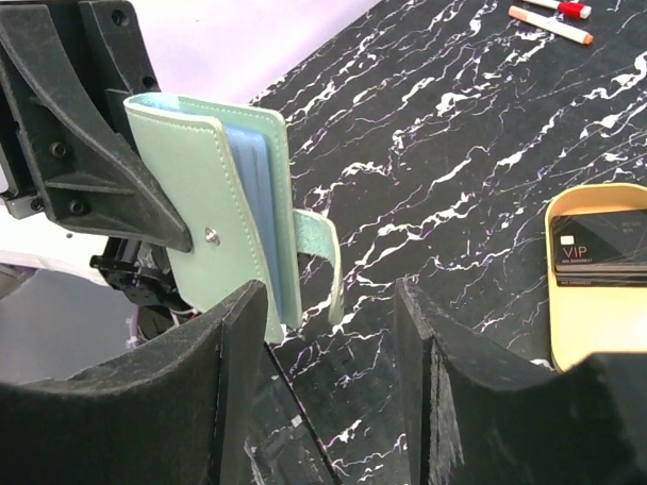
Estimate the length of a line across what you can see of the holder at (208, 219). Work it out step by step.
True size ≈ 10.5 cm
Edge pixels: (210, 101), (280, 342)
Apparent size = √((280 − 210)² + (342 − 101)²) = 251 px
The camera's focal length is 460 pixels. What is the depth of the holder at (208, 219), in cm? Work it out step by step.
Depth = focal length × true size ÷ apparent size = 460 × 10.5 ÷ 251 = 19.2 cm
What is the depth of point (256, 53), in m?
0.747
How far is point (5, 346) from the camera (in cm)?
67.3
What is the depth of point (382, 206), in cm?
55.2
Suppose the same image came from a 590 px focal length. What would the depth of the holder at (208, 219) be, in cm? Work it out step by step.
Depth = focal length × true size ÷ apparent size = 590 × 10.5 ÷ 251 = 24.7 cm
